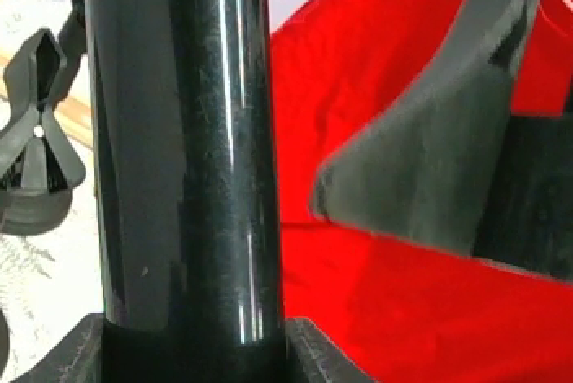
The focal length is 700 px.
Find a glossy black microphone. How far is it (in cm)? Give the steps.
Location: (194, 352)
Opposite edges: (101, 228), (277, 222)
Size in the image = √((277 - 101)² + (228 - 222)²) = 176 px
Real size ≈ 3.2 cm
Distance from the camera = focal length · real size / size in the image = 700 · 3.2 / 176 = 12.7 cm
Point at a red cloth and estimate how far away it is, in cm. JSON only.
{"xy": [487, 341], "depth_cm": 57.5}
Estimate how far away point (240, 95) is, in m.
0.123
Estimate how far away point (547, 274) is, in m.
0.204
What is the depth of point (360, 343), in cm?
65.7
